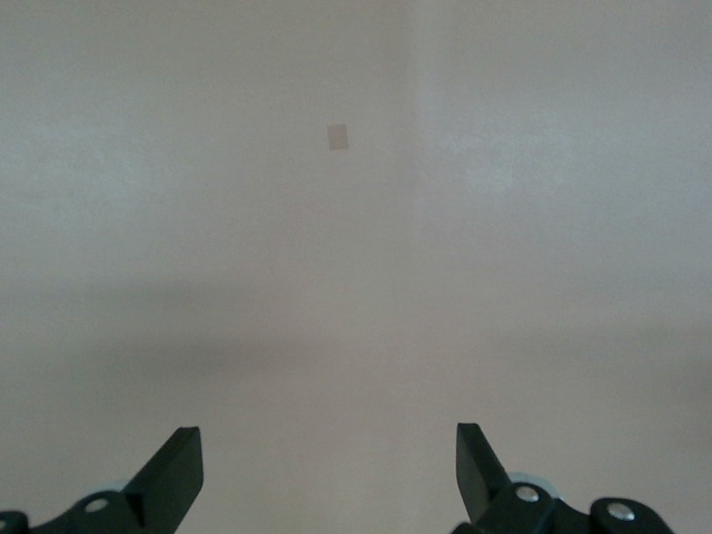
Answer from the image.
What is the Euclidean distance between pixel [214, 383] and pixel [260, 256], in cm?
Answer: 18.3 cm
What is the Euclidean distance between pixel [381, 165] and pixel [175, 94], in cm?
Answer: 26.7 cm
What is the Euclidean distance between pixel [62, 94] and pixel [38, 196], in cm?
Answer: 12.9 cm
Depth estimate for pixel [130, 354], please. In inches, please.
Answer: 22.3 in
